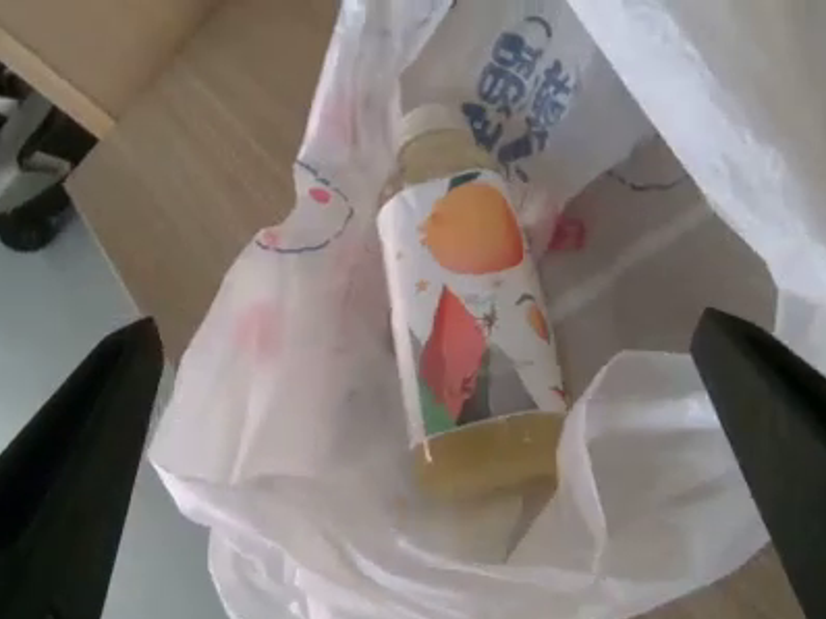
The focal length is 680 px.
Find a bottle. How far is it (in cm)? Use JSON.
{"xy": [472, 335], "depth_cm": 24.5}
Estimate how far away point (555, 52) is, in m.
0.290
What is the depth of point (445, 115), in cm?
31.2
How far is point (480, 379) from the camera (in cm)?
23.8
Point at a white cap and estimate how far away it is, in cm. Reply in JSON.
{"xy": [430, 117], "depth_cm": 31.3}
